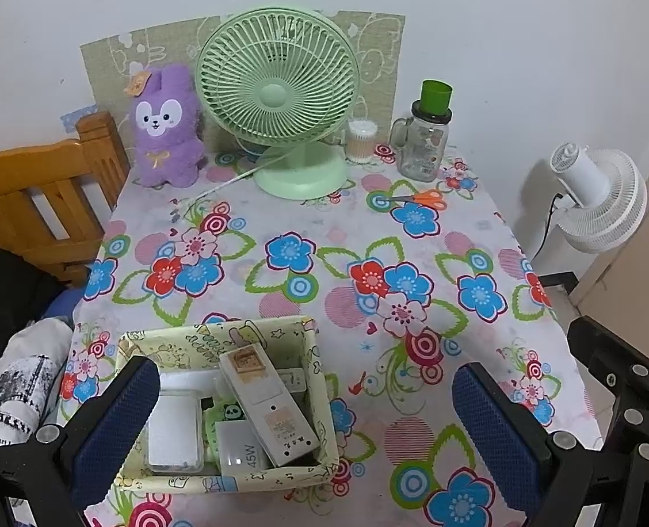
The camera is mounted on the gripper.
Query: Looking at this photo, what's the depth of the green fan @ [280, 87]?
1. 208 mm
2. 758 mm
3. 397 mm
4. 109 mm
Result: 3.
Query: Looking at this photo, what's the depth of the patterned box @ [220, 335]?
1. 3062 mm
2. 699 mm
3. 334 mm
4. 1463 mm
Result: 3.
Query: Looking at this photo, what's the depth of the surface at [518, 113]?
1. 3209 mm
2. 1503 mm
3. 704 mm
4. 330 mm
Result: 3.
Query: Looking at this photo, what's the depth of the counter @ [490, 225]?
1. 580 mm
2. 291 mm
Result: 1.
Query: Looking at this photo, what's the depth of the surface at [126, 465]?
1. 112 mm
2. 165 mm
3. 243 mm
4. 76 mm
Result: 3.
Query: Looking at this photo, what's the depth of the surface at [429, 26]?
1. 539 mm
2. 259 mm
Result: 1.
